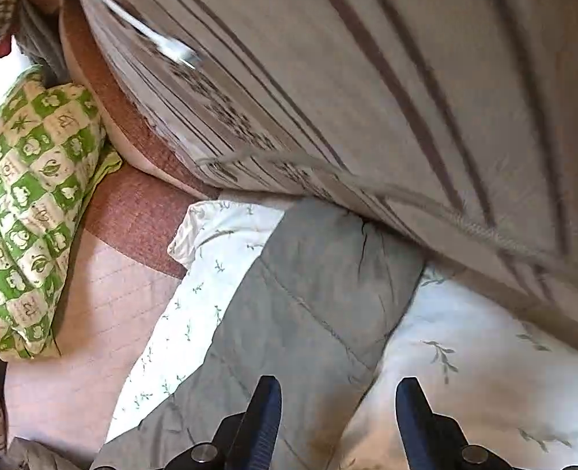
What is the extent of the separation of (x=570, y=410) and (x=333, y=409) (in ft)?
0.429

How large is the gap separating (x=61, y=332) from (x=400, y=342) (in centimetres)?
45.5

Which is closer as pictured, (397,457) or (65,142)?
(397,457)

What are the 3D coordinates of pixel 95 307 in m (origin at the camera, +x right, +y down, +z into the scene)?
(-0.267, 0.087, 0.427)

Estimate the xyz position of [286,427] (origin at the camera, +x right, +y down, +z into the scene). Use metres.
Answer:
(-0.004, 0.114, 0.191)

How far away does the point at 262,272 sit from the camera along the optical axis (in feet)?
0.853

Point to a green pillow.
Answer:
[4,224]

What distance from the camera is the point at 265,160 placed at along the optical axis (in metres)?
0.248

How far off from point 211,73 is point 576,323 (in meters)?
0.208

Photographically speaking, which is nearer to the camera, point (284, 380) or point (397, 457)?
point (397, 457)

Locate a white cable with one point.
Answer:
[141,29]

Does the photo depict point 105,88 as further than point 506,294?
Yes

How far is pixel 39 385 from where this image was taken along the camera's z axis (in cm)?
41.5

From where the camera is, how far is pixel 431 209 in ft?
0.388

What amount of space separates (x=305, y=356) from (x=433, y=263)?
94 mm

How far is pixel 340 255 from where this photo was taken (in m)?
0.216

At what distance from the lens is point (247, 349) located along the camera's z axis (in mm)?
238

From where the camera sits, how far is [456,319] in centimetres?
16.8

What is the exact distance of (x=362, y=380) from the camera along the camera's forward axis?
0.617 feet
